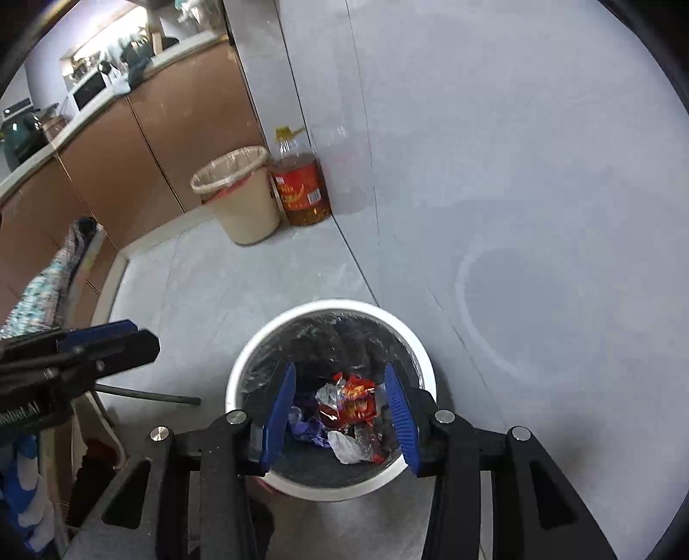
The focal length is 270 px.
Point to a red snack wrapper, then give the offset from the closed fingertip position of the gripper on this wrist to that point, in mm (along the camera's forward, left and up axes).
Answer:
(358, 399), offset (263, -26, -117)

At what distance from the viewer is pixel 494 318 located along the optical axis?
184 millimetres

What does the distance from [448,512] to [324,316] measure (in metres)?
0.327

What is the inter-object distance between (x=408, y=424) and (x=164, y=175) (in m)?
1.210

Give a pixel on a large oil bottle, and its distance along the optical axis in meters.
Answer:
[302, 185], 0.783 meters

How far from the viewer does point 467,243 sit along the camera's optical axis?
188 millimetres

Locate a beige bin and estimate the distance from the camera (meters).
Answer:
(239, 198), 0.731 meters

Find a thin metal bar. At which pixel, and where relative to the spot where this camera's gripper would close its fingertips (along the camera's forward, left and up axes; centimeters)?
(147, 394), offset (35.4, 46.7, -19.2)

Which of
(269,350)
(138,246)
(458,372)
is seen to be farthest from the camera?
(138,246)

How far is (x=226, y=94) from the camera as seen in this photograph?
69.1cm

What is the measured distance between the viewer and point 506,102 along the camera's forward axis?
0.284 ft

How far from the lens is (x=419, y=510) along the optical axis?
365mm

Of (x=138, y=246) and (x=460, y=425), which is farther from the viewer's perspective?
(x=138, y=246)

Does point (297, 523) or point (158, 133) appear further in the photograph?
point (158, 133)

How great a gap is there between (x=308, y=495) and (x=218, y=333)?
1.906 feet

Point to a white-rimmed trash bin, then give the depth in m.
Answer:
[414,340], 0.308 m

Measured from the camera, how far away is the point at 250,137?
2.846 feet

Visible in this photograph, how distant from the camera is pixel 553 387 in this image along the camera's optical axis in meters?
0.124

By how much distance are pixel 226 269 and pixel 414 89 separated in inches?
32.70

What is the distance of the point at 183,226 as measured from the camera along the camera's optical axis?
1.044 m

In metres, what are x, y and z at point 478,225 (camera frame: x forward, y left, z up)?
(0.166, -0.098, 0.053)

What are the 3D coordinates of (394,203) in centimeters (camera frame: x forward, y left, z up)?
(31.1, -6.7, 12.0)
